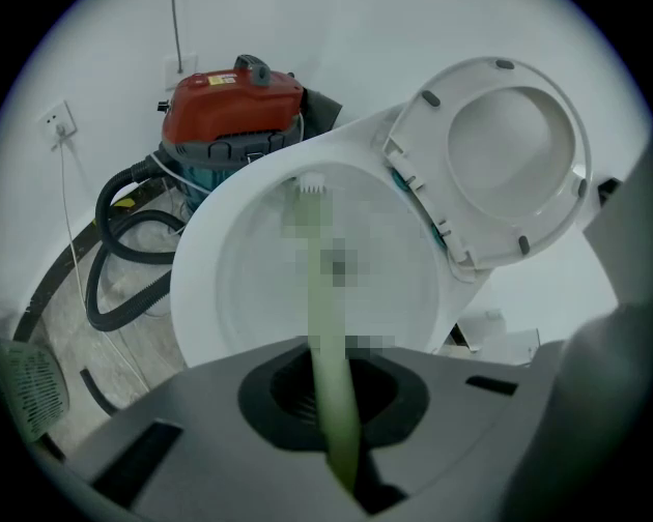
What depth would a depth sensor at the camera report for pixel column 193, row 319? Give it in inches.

About 3.7 in.

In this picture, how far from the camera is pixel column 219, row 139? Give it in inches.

About 8.0 in.

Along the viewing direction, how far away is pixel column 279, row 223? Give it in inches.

About 9.6 in.

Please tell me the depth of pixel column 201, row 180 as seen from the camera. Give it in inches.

About 10.2 in.

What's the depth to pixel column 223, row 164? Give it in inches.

About 8.9 in.

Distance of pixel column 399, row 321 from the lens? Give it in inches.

About 11.2 in.

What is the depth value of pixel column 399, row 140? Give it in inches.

About 9.5 in.

